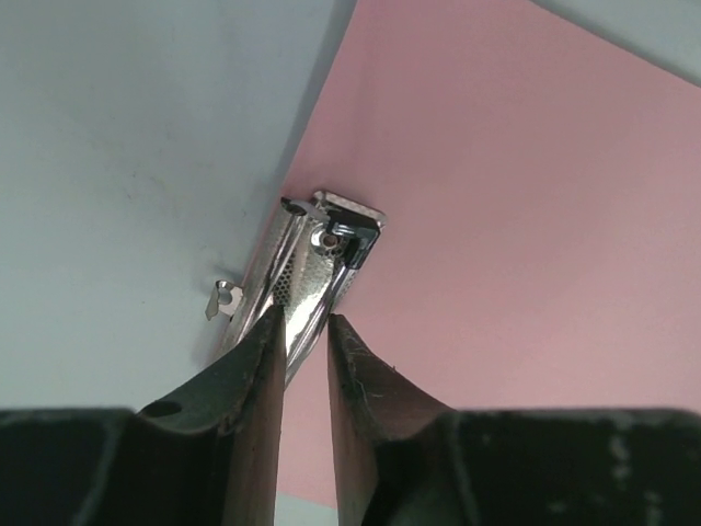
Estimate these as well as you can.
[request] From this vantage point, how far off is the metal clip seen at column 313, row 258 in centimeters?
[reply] 13.8 cm
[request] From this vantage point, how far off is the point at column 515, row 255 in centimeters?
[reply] 14.1 cm
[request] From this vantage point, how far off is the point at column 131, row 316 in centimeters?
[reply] 16.2 cm
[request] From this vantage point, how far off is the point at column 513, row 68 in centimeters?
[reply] 11.1 cm
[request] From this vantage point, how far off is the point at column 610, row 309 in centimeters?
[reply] 15.2 cm
